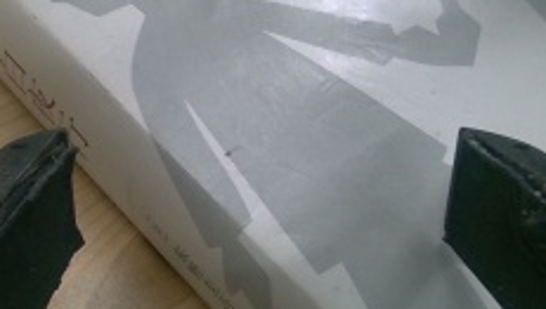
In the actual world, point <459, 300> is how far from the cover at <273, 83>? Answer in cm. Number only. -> 5
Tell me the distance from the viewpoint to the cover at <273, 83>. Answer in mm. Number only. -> 111
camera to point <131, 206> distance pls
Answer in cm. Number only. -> 13
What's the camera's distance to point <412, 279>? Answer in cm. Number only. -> 10
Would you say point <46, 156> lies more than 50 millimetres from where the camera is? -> Yes
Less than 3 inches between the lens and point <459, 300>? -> No
